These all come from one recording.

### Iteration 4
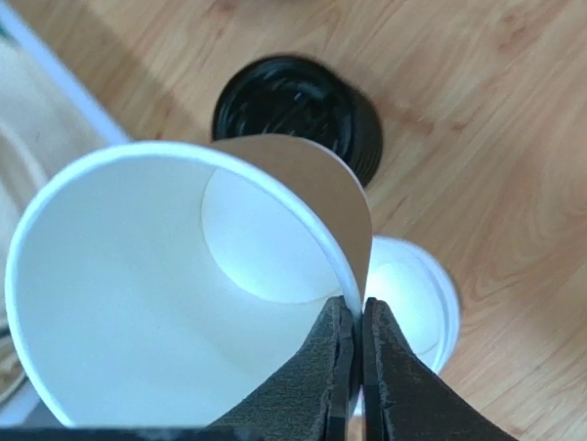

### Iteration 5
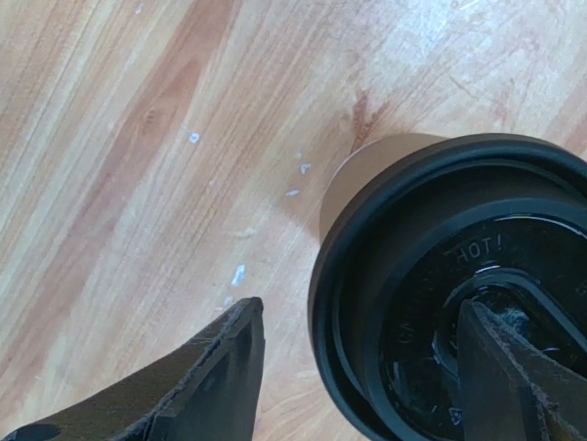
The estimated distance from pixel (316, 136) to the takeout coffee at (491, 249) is 4 inches.
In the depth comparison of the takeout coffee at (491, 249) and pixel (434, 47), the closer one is the takeout coffee at (491, 249).
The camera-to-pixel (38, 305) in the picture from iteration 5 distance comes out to 9 inches.
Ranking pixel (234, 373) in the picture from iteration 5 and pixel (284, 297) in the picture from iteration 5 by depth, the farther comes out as pixel (284, 297) in the picture from iteration 5.
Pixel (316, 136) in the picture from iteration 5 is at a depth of 9 inches.
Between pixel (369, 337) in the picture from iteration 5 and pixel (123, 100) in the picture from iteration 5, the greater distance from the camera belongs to pixel (123, 100) in the picture from iteration 5.
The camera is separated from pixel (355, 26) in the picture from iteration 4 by 18 inches.
